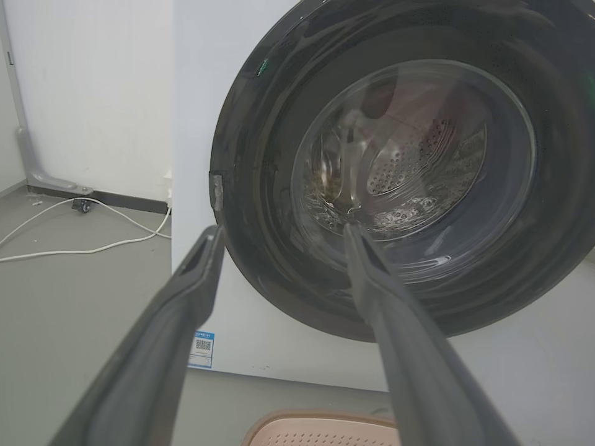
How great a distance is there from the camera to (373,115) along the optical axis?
1.302ft

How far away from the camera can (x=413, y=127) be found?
41.1 centimetres

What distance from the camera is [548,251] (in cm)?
39.5

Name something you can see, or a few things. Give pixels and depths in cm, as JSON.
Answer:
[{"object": "laundry basket", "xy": [318, 427], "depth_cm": 51.1}]

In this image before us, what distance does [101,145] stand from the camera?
1.006 metres

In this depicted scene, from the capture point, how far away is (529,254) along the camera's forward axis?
1.333ft

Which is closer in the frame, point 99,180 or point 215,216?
point 215,216

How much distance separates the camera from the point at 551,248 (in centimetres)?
39.3

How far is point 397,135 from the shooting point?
0.419m

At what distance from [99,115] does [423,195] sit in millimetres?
999

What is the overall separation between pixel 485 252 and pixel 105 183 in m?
1.183

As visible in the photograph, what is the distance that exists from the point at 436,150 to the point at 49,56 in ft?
3.575

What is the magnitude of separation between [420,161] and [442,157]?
29mm

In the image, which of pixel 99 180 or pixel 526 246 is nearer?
pixel 526 246

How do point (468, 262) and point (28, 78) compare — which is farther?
point (28, 78)

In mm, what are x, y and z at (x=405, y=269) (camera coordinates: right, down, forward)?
(170, 73, 487)

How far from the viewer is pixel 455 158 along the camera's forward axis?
42.7cm

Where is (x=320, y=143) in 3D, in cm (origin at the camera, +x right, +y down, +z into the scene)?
(3.1, -10.8, 40.6)
